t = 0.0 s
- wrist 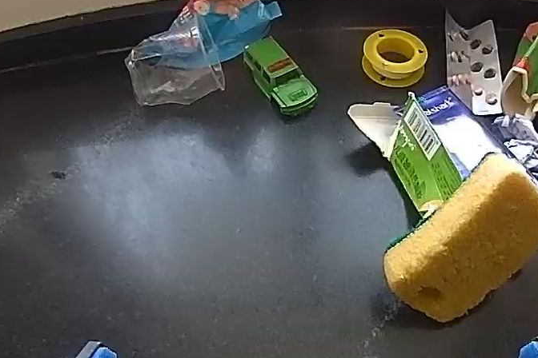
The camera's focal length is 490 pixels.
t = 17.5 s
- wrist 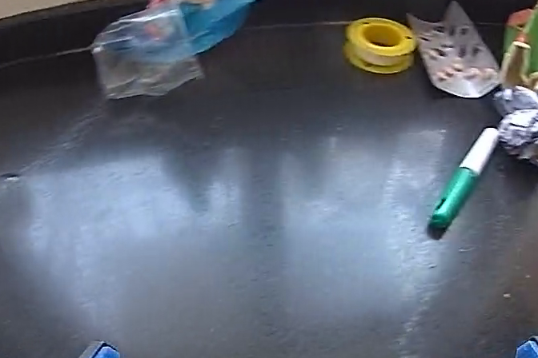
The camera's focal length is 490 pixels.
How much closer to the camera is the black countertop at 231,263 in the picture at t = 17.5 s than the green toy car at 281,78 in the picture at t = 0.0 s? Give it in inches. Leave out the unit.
4.5
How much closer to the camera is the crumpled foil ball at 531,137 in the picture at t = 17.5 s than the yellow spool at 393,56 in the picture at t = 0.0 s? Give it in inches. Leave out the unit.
4.3
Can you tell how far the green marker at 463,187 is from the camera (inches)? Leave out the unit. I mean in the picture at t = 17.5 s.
11.8
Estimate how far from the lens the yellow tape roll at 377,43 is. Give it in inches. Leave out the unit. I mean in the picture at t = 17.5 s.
15.8
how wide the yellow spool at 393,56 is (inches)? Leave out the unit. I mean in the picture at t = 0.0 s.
2.2
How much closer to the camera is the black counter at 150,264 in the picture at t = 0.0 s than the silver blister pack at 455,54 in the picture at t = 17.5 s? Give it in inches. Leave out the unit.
2.9
